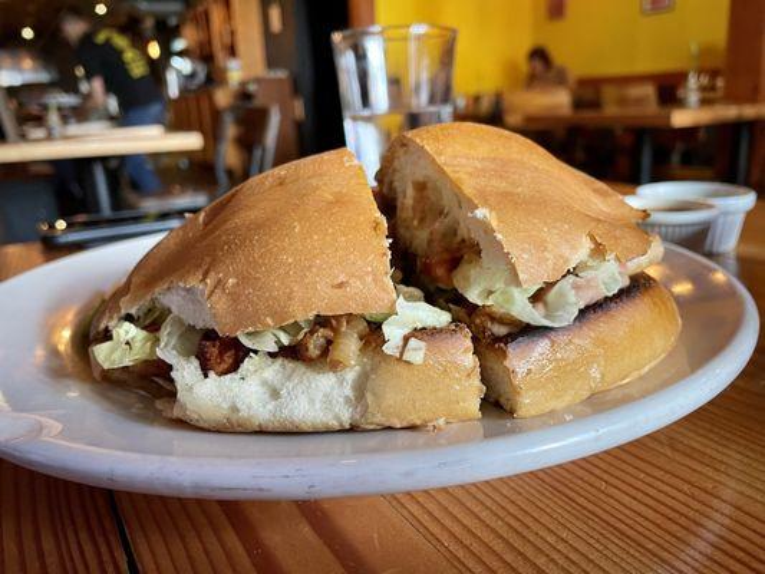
The width across the sandwich half at (286, 316) works out to 0.106 m.
The clear water glass at (392, 83) is roughly 0.085 m across.
The actual distance between the clear water glass at (392, 83) and the sandwich bottom bun at (333, 389) is close to 0.349 m.
From where the picture was taken, the sandwich half at (286, 316) is about 0.278 m away.
